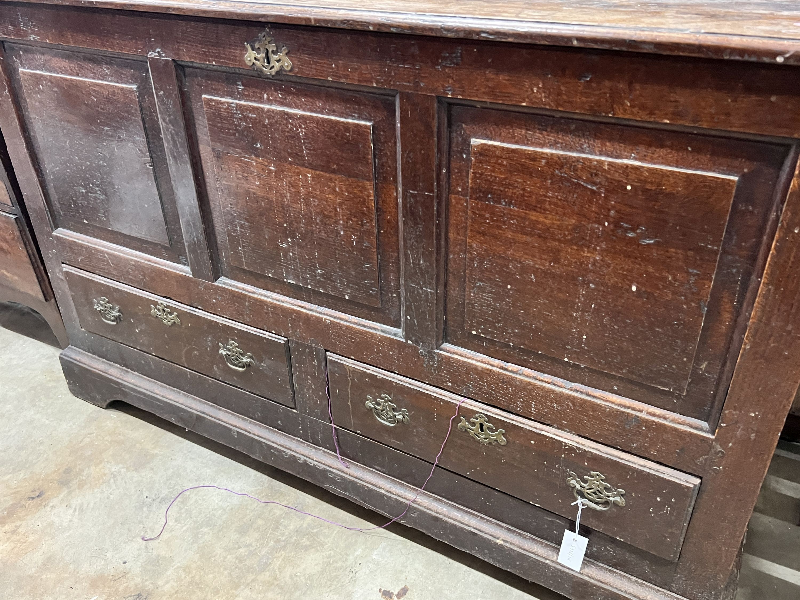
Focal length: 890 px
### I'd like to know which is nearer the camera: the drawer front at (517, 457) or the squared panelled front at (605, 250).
squared panelled front

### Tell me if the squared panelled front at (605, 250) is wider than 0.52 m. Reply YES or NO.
NO

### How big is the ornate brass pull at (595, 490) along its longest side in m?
0.09

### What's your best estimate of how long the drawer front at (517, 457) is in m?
0.54

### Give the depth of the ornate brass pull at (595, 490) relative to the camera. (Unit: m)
1.20

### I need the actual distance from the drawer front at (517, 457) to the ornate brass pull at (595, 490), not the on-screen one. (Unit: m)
0.12

